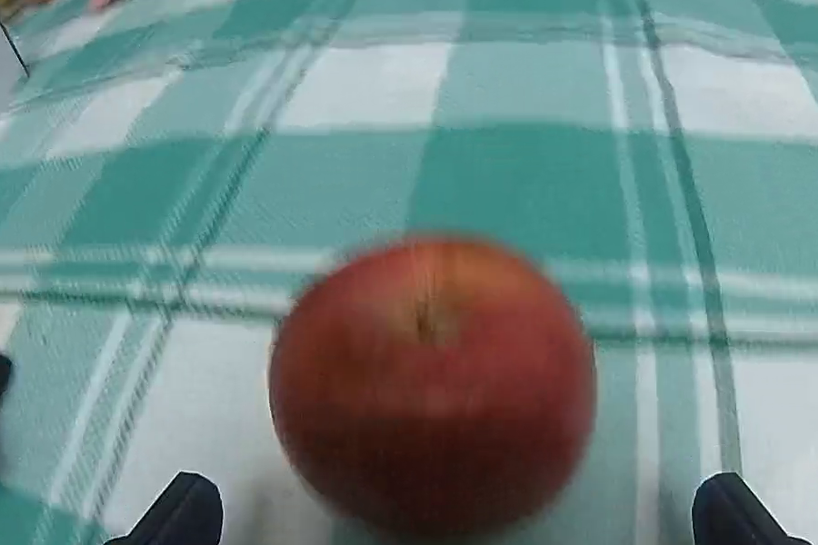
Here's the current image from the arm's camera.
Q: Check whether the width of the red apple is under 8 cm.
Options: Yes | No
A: Yes
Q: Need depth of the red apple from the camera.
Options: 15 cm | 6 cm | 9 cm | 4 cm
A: 9 cm
